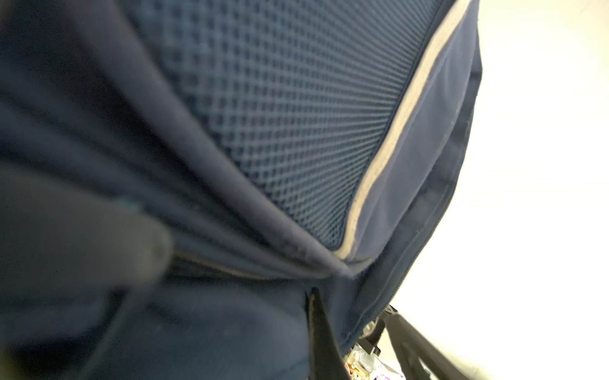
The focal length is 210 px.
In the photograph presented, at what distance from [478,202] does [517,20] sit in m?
0.357

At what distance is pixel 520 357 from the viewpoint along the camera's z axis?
511 millimetres

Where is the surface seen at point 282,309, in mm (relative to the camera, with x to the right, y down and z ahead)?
(-8, 51, 93)

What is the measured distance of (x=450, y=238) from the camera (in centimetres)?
55.6

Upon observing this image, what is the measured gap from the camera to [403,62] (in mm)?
85

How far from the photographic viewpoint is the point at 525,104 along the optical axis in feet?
1.437

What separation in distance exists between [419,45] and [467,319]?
28.54 inches

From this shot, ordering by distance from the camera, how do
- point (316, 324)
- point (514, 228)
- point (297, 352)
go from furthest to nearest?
1. point (514, 228)
2. point (297, 352)
3. point (316, 324)

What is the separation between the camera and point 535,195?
1.479 ft

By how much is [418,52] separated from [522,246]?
616 mm

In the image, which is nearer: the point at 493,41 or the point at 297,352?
the point at 297,352

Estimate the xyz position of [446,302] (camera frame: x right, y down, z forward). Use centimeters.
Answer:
(40.0, 30.4, 58.7)

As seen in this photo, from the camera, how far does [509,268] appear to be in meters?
0.496

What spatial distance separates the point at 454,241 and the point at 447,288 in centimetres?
13.2

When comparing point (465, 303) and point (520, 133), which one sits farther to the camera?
point (465, 303)

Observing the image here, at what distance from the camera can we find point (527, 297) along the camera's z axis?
0.488 m

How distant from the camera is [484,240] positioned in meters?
0.514

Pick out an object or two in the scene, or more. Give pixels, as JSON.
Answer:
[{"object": "student bag", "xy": [297, 115]}]
